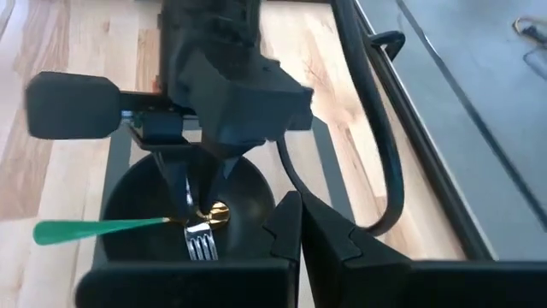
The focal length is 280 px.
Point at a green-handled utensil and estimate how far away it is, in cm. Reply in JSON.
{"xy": [54, 231], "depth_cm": 20.0}
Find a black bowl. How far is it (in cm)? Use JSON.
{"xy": [152, 243], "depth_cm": 27.2}
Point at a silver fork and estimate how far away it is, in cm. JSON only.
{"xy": [198, 232], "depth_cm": 28.1}
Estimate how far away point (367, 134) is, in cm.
43.5
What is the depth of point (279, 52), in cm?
49.7
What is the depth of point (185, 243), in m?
0.283
